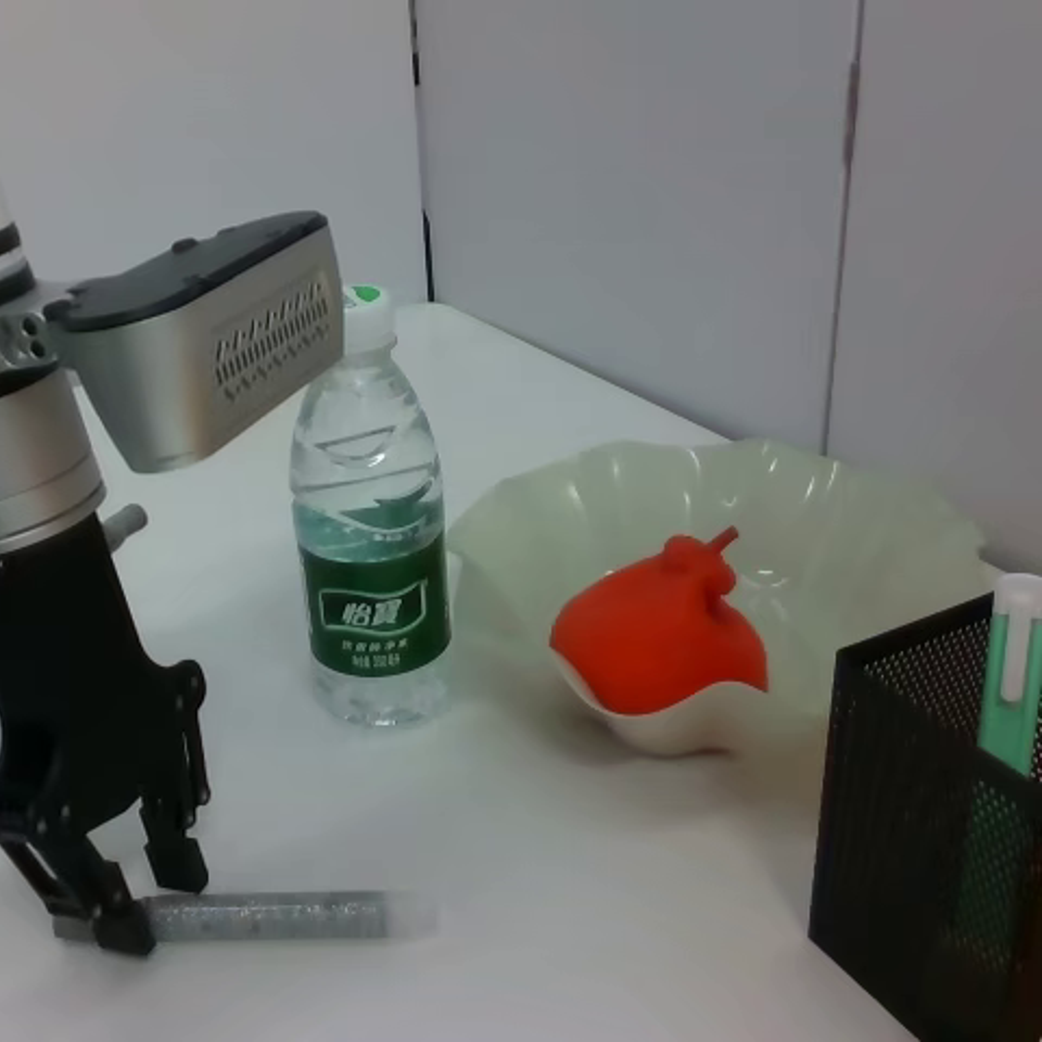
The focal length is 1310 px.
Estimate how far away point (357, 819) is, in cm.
49.4
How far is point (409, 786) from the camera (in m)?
0.508
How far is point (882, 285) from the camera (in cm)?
64.2
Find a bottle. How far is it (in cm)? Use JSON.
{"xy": [363, 465], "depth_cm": 48.8}
